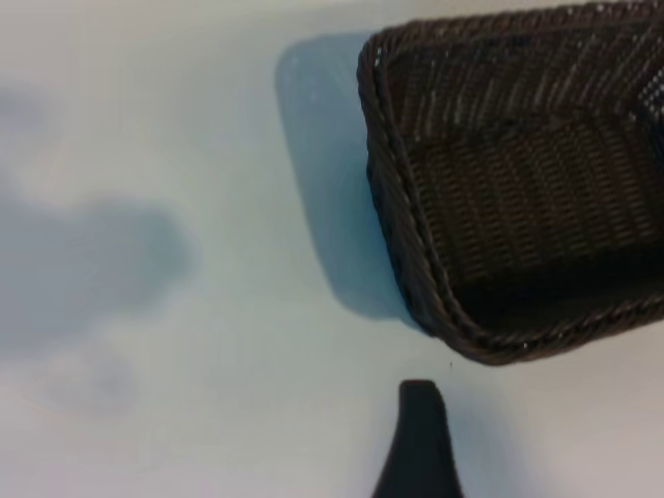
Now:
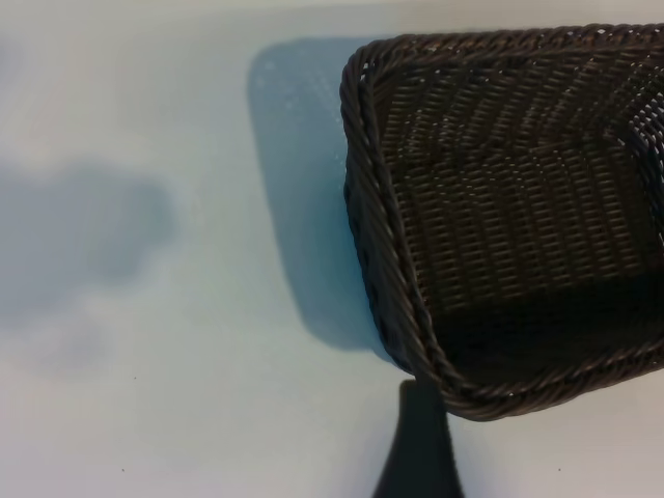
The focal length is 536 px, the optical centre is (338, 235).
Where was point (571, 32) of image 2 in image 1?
[570, 10]
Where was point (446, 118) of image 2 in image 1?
[459, 99]
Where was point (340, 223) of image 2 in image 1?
[364, 202]
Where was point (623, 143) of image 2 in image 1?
[634, 117]
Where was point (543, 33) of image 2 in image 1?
[544, 12]
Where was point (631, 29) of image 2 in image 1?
[629, 5]
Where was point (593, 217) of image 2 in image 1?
[608, 188]
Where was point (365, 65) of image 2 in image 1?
[379, 50]
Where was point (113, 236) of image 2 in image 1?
[160, 219]
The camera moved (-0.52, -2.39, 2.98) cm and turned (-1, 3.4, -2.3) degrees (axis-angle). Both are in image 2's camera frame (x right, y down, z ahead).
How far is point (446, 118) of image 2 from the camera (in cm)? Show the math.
Match in image 1: (459, 99)
Lens distortion: small
Corrected for the turn = (459, 99) rotated by (1, -3.4, 2.3) degrees = (432, 95)
Shift in y = 95 - 118 = -23 px
Pixels from centre = 95 - 235 = -140 px
Depth = (focal length * move down - pixels from centre * move ahead) / shift = (536 * (-2.39) - (-140) * 2.98) / (-23) = (-1281.04 - (-417.2)) / (-23) = -863.84 / (-23) = 37.6 cm
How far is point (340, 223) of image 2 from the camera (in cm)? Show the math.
Match in image 1: (364, 202)
Lens distortion: small
Corrected for the turn = (364, 202) rotated by (1, -3.4, 2.3) degrees = (334, 193)
Shift in y = 193 - 223 = -30 px
Pixels from centre = 193 - 235 = -42 px
Depth = (focal length * move down - pixels from centre * move ahead) / shift = (536 * (-2.39) - (-42) * 2.98) / (-30) = (-1281.04 - (-125.16)) / (-30) = -1155.88 / (-30) = 38.5 cm
